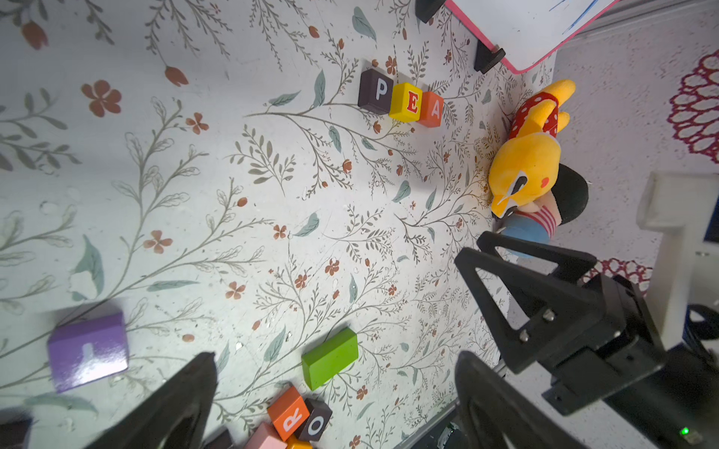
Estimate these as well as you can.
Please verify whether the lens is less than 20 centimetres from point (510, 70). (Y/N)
N

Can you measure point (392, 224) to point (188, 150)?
The distance is about 21.1 centimetres.

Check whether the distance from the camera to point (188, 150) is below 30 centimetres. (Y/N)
Y

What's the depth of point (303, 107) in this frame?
Maybe 20.7 centimetres.

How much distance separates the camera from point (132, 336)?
Close to 16.1 centimetres.

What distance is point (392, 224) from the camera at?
Somewhere near 29.5 centimetres.

